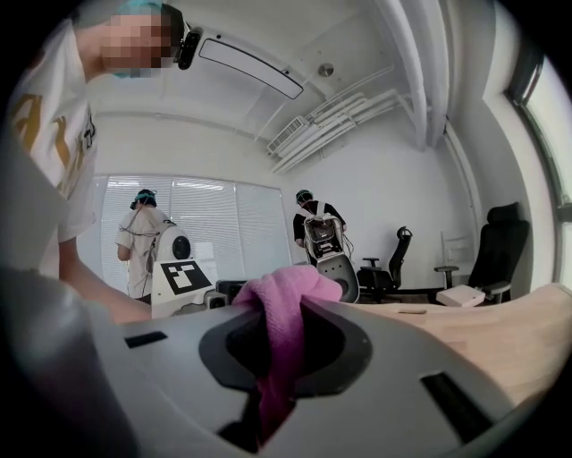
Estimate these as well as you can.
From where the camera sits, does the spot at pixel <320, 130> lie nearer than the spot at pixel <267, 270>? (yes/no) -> yes
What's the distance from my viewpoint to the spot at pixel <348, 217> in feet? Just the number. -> 7.1
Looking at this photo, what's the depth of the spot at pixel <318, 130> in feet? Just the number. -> 6.2
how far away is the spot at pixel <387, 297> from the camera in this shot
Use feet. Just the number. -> 4.8
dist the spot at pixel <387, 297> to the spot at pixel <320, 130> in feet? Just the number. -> 8.8
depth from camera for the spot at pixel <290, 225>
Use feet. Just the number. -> 9.8
